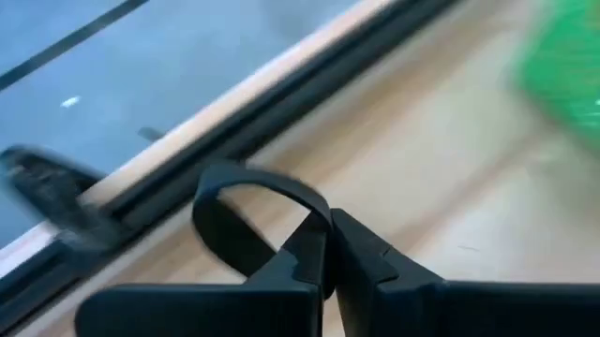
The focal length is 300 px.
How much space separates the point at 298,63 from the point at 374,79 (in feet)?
0.160

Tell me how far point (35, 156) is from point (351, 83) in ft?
0.580

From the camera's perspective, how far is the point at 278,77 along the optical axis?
17.1 centimetres

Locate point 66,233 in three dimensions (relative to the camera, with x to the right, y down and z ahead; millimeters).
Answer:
(-107, 28, 136)

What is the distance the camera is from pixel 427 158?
0.168m

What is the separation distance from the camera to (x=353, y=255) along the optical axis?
72 millimetres

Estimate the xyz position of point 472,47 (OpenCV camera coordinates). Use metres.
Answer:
(0.107, -0.078, 0.188)

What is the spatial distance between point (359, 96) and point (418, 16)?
61 mm

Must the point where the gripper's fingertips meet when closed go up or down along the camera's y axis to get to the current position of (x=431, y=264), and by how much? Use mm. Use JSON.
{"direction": "down", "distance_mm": 28}

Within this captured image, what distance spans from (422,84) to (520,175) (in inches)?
2.91

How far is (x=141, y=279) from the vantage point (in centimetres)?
15.7

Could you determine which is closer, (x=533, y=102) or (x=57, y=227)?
(x=57, y=227)

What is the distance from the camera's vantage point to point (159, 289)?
1.35 inches

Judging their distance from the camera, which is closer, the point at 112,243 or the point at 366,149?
the point at 112,243

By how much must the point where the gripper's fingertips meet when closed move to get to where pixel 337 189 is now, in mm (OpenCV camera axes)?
(9, -9, 56)

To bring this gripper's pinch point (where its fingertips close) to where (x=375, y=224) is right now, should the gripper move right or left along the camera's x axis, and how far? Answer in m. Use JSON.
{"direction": "right", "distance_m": 0.028}

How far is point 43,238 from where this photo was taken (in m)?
0.144

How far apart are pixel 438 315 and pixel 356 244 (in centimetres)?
3.9

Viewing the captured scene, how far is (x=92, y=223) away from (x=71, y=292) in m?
0.046

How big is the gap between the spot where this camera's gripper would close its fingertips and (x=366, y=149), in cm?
7.5

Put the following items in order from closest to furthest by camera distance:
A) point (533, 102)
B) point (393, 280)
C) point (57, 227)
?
point (393, 280), point (57, 227), point (533, 102)

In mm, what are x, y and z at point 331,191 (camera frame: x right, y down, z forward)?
(16, 11, 166)

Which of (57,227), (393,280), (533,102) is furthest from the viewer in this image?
(533,102)

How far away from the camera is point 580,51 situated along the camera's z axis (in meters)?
0.130

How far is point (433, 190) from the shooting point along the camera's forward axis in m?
0.163

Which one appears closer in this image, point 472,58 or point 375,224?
point 375,224

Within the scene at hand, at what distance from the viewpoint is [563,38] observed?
0.132 meters
